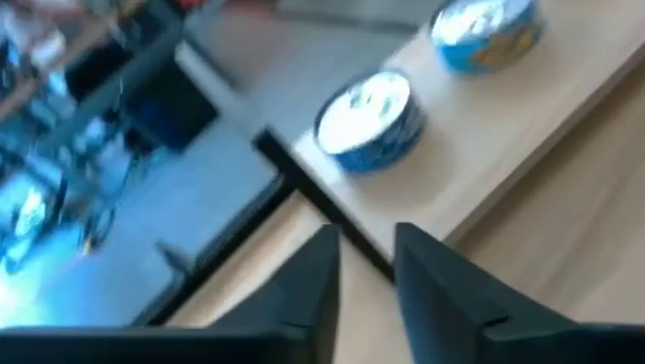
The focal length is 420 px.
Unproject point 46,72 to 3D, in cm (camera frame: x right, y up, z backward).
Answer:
(-162.3, 64.4, -248.7)

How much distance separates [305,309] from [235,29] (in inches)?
161.36

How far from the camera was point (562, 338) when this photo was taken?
0.137 ft

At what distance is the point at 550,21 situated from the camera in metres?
0.33

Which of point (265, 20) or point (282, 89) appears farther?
point (265, 20)

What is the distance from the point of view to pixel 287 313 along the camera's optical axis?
0.203 feet

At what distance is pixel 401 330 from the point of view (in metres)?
0.28

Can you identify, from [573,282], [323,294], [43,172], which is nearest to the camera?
[323,294]

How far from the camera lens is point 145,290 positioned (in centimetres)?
203.1

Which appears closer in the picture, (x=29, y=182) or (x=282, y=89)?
(x=282, y=89)

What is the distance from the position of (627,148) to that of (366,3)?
8.958 feet

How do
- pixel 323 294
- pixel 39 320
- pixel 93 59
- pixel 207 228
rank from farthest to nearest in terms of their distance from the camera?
pixel 93 59 → pixel 39 320 → pixel 207 228 → pixel 323 294

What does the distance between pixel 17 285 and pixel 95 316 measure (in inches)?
43.90

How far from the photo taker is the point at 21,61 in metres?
2.64

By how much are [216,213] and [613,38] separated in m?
1.99

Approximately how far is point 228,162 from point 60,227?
60.80 inches

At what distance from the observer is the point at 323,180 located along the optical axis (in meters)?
0.35

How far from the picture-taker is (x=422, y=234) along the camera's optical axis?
3.86 inches

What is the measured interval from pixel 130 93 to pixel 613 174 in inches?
105.28

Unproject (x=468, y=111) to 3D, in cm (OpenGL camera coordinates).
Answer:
(11.0, 5.3, -31.4)

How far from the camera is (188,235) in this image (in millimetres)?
2131

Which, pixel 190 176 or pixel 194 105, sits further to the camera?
pixel 194 105

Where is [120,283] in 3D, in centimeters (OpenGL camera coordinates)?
(-103.3, -52.0, -219.4)
